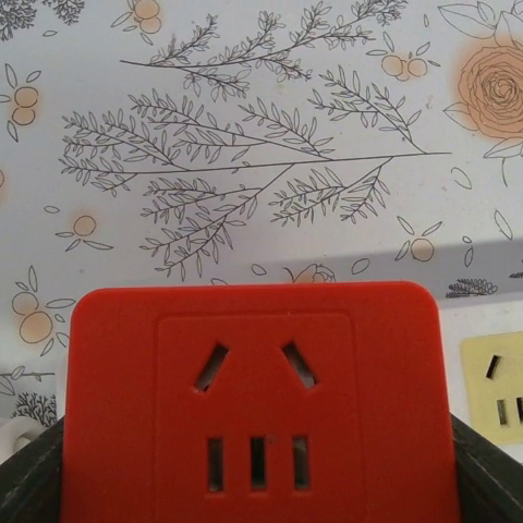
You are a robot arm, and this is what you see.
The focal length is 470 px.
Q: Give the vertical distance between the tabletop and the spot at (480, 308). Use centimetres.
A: 3 cm
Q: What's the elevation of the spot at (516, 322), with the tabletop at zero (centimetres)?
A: 3 cm
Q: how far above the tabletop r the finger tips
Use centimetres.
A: 8 cm
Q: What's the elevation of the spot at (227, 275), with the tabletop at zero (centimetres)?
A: 0 cm
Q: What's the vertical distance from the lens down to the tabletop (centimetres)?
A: 18 cm
